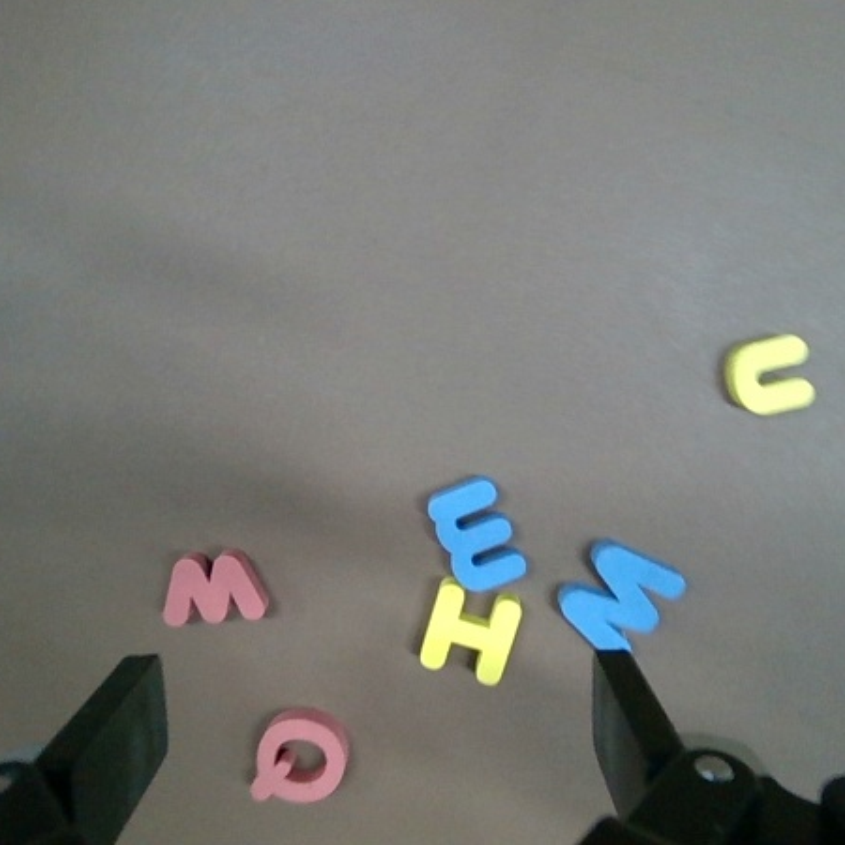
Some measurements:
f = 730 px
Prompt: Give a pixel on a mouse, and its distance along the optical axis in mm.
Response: This image doesn't seem to have a mouse in it.

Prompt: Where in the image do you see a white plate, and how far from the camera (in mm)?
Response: I can't spot any white plate.

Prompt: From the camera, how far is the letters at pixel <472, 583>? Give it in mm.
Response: 249 millimeters.

